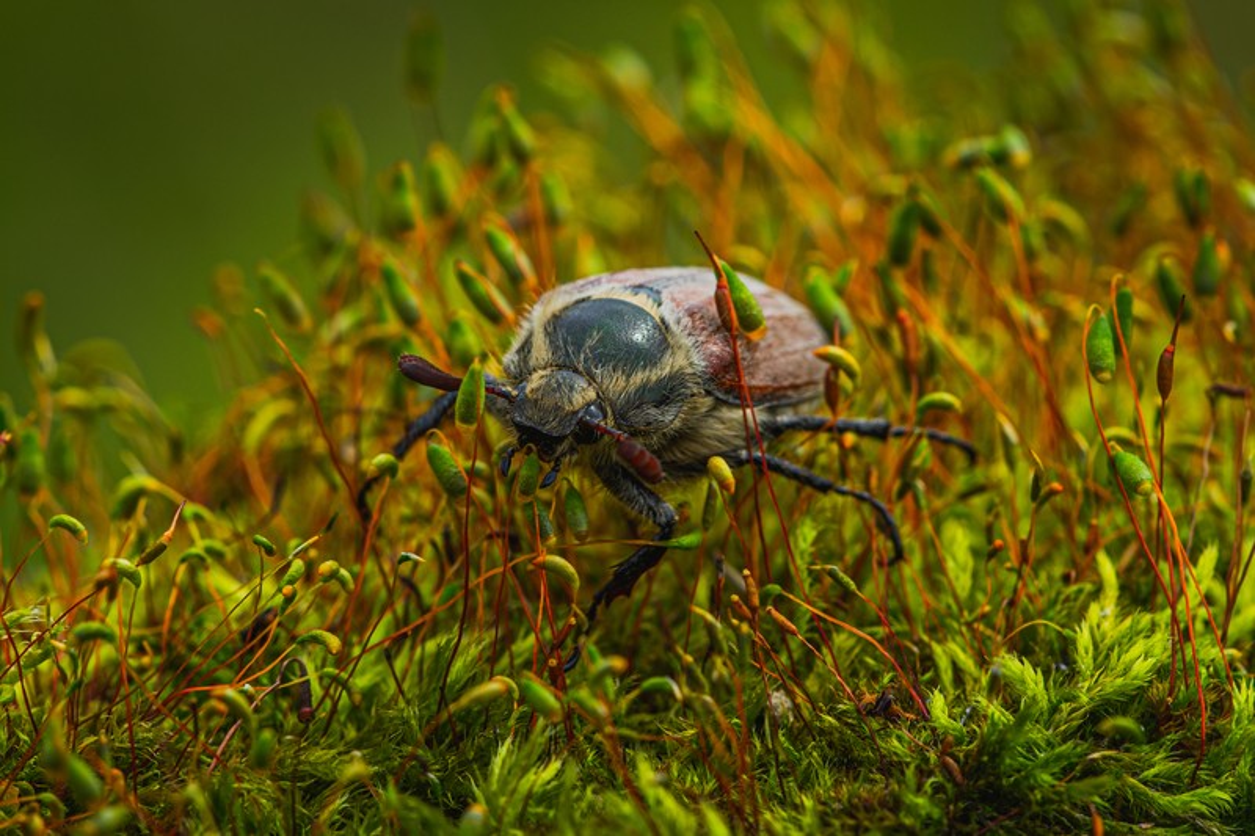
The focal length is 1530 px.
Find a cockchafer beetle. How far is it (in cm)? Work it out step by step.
Location: (656, 394)
Opposite edges: (402, 370), (971, 450)
Span in the image = √((971 - 402)² + (450 - 370)²) = 575 px
Actual span ≈ 2.3 cm
Depth = focal length · actual span / span in the image = 1530 · 2.3 / 575 = 6.1 cm
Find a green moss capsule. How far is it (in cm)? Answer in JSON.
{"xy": [424, 58], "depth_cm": 7.5}
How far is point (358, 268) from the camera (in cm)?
7.4
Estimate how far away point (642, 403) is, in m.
0.061
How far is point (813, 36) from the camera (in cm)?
8.6
